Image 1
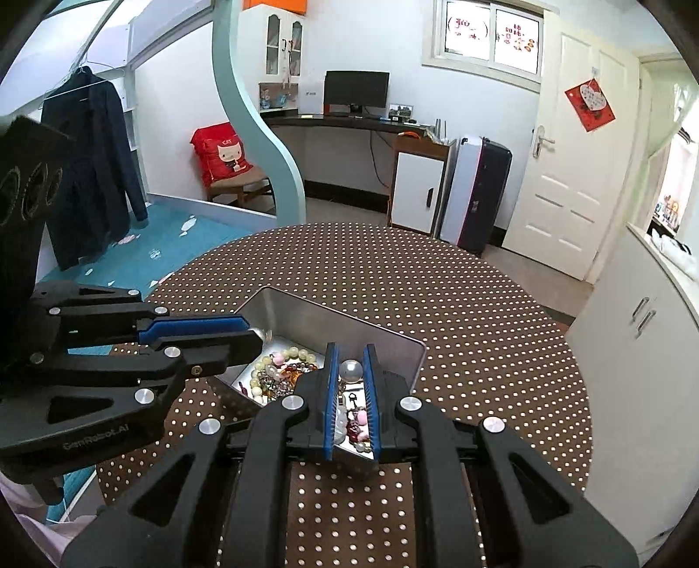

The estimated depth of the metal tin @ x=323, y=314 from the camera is 0.213 meters.
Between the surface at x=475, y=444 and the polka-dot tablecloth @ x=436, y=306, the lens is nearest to the surface at x=475, y=444.
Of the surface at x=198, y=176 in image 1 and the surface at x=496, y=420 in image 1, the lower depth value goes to the surface at x=496, y=420 in image 1.
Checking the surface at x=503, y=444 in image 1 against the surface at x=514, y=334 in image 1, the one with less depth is the surface at x=503, y=444 in image 1.
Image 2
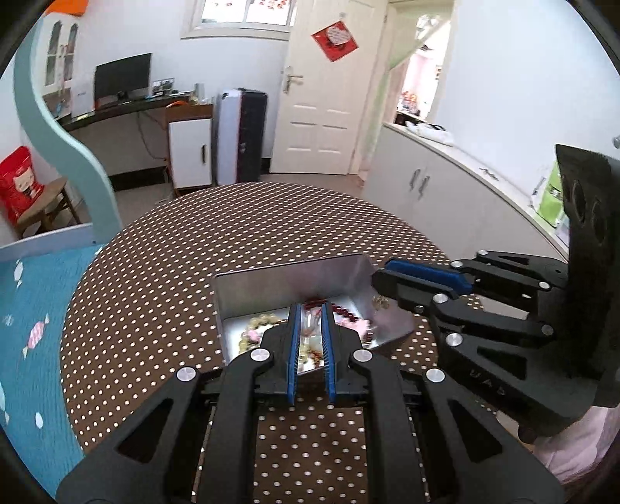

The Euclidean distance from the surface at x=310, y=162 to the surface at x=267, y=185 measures 1.923 meters.
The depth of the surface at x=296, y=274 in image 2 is 0.213 meters.
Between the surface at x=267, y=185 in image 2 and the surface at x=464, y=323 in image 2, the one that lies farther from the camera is the surface at x=267, y=185 in image 2.
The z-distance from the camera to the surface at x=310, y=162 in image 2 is 2.225 meters.
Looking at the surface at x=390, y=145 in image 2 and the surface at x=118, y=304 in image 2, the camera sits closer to the surface at x=118, y=304 in image 2.
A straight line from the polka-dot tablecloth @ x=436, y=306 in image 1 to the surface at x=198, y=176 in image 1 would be 1.889 meters long.
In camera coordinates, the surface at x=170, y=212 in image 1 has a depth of 1.128 meters.
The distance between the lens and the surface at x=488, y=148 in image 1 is 1.257 meters.
